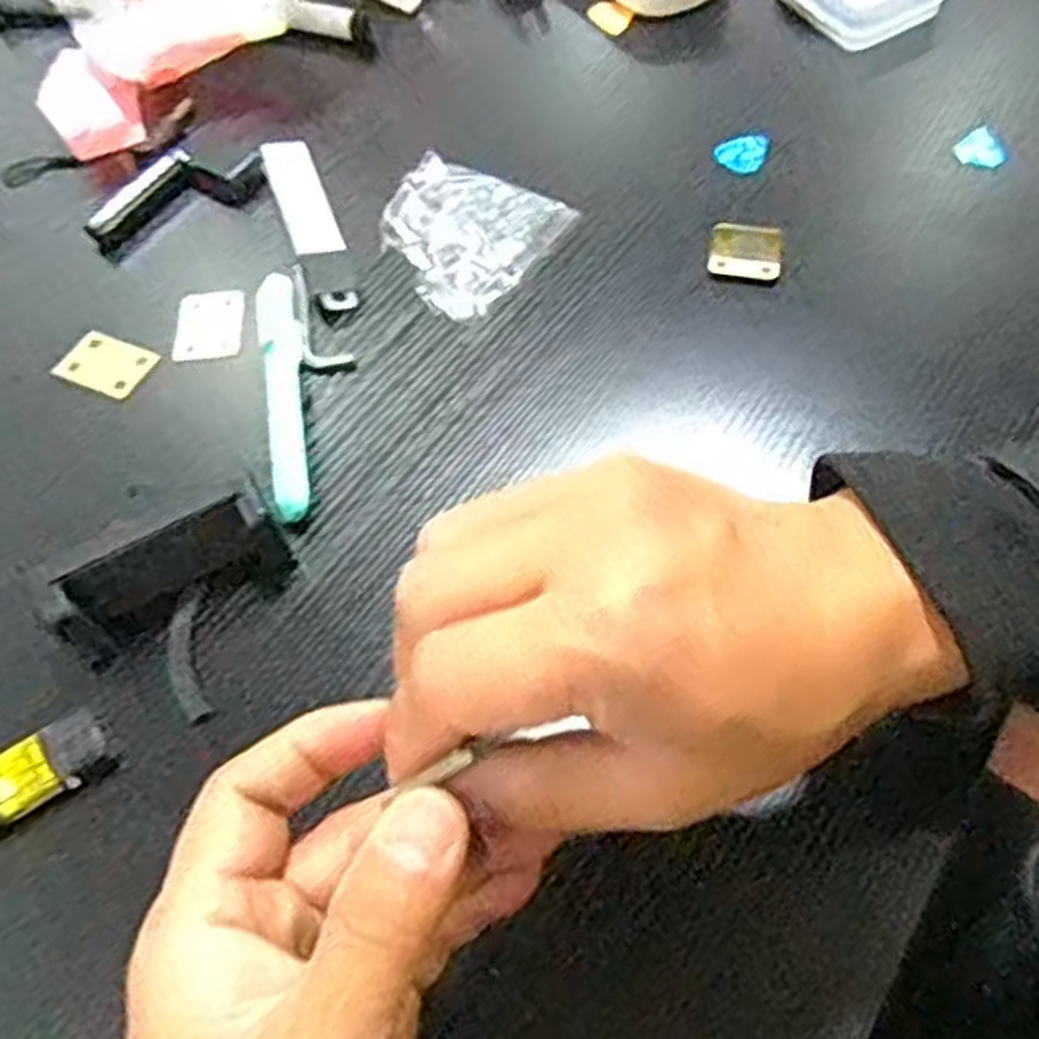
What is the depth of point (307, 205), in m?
0.493
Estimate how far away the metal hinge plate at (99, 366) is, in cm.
44.9
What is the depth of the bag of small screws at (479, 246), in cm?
48.8
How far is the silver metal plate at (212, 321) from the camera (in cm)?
46.2
